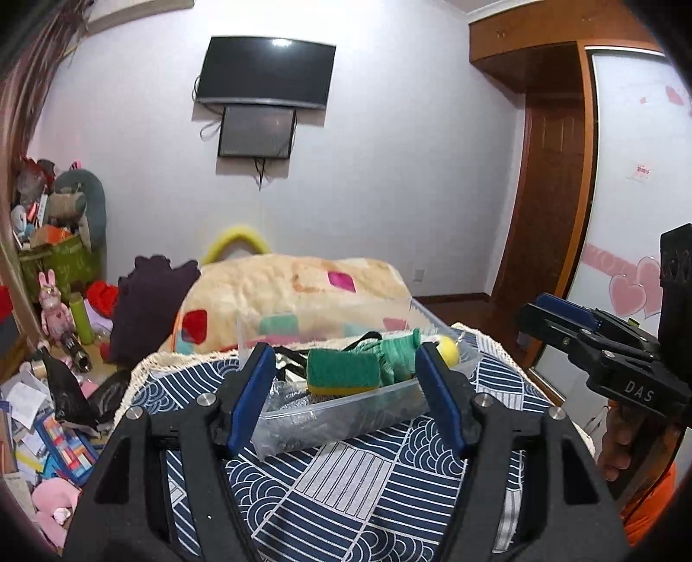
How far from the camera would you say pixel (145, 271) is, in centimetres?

The depth is 64.0 cm.

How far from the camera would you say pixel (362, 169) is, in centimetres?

The depth is 153.5 cm.

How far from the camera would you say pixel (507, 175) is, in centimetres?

The depth is 193.9 cm.

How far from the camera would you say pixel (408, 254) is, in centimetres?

The depth is 190.1 cm.

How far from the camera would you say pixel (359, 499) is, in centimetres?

The depth is 17.7 cm.

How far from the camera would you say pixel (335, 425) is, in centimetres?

The depth is 22.0 cm.

